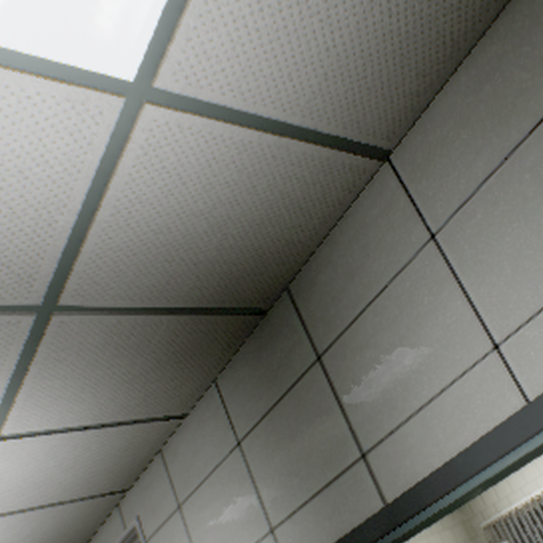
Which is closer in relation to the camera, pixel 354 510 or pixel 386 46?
pixel 386 46

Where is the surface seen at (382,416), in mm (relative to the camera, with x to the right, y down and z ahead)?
(449, 587, 2481)

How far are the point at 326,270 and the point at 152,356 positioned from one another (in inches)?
36.2

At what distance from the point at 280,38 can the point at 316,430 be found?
1.63m

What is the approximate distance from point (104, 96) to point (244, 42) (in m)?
0.41

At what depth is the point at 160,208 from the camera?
2.33 metres

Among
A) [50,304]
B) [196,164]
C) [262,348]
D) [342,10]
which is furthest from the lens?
[262,348]

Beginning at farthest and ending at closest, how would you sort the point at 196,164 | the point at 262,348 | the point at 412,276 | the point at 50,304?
the point at 262,348, the point at 50,304, the point at 412,276, the point at 196,164

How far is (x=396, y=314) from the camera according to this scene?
8.04ft

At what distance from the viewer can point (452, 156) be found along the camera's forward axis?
89.2 inches

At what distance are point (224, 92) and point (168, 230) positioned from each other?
0.60m

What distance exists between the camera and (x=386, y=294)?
250 centimetres

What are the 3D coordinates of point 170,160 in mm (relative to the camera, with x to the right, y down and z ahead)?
(-292, -328, 2174)

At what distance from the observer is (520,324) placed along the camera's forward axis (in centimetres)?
198

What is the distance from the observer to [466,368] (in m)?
2.15

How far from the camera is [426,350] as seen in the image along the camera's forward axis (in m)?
2.31

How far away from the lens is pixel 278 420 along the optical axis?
120 inches

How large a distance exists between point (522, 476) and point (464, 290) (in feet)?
20.2

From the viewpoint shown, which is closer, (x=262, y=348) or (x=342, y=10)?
(x=342, y=10)

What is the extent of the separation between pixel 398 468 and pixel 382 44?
151cm

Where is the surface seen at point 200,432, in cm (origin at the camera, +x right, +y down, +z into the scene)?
(-38, 92, 365)

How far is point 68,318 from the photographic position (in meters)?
2.65

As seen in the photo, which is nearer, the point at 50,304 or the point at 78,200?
the point at 78,200
